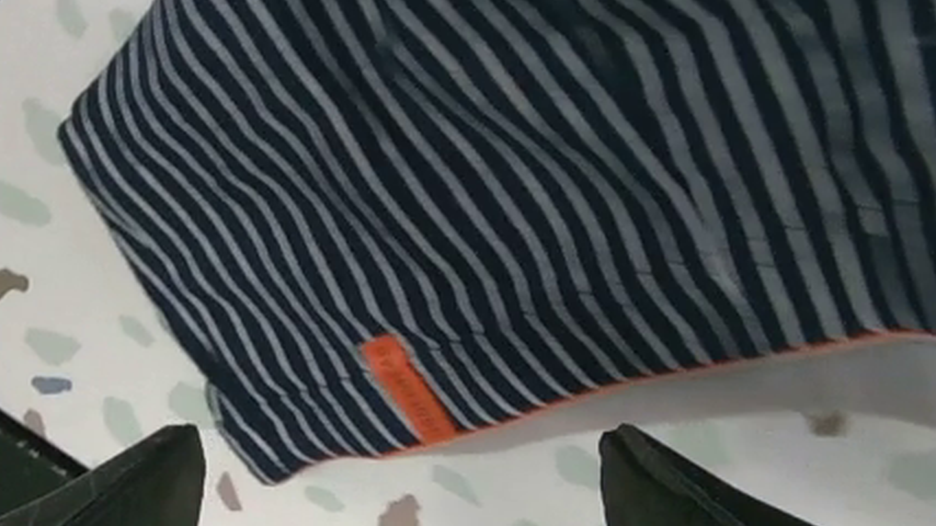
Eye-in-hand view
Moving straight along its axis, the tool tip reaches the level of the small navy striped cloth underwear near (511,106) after 0.051 m.
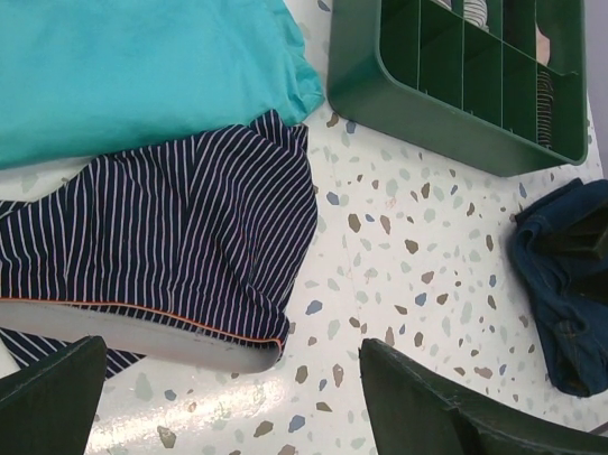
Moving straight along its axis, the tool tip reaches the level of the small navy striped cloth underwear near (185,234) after 0.166 m.
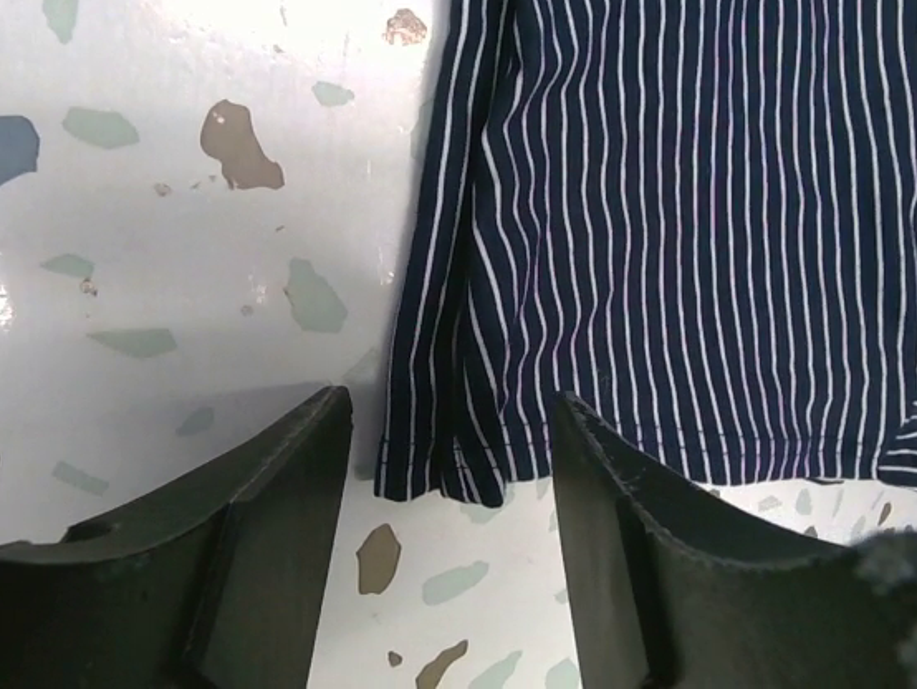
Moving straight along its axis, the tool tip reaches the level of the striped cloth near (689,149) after 0.069 m.
